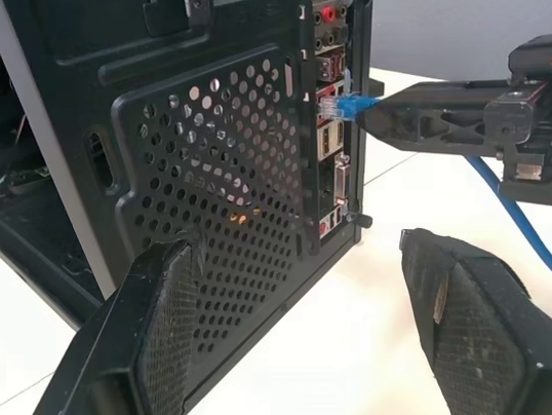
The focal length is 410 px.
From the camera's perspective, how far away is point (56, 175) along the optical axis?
131mm

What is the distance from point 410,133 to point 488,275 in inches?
4.86

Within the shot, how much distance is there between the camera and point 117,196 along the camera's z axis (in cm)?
14.3

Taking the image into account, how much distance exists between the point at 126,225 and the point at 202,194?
3.6 cm

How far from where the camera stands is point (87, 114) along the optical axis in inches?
4.96

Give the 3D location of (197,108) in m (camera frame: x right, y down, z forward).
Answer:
(-0.030, -0.039, 0.157)

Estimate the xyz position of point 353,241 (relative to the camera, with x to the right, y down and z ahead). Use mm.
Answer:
(59, 27, 312)

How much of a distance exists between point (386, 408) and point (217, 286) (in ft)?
0.348

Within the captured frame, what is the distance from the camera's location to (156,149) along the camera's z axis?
148 millimetres

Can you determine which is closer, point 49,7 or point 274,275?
point 49,7

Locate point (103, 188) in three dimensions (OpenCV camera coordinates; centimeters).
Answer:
(-6.0, -0.6, 13.8)

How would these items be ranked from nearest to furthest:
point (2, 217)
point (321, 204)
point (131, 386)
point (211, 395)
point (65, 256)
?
1. point (131, 386)
2. point (211, 395)
3. point (321, 204)
4. point (65, 256)
5. point (2, 217)

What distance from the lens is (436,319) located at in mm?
83

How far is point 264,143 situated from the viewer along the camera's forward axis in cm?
19.5

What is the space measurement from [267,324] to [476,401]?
18.6 centimetres

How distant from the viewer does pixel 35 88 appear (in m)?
0.113

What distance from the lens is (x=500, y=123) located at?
0.409ft

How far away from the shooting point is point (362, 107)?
0.681ft

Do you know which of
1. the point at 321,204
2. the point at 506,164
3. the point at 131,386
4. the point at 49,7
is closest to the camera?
the point at 131,386

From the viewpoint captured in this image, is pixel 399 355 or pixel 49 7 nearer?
pixel 49 7

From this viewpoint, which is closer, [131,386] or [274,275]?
[131,386]
